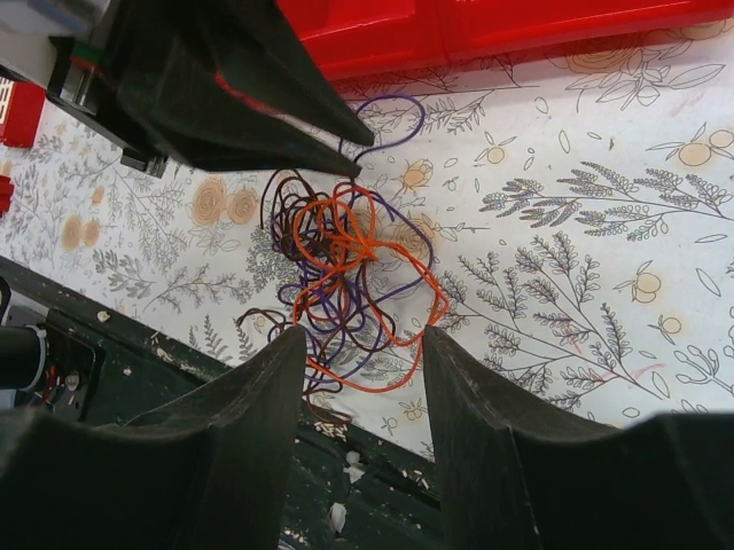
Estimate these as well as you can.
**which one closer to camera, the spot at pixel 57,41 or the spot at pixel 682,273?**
The spot at pixel 57,41

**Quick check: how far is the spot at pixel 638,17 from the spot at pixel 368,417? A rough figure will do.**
Approx. 0.23 m

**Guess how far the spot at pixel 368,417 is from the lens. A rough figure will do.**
Approx. 0.26 m

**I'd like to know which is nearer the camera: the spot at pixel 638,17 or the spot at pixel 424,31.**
The spot at pixel 638,17

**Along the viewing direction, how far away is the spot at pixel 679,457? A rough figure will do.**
Approx. 0.03 m

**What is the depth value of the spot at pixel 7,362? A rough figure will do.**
Approx. 0.42 m

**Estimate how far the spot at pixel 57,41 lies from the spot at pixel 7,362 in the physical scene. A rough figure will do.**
Approx. 0.40 m

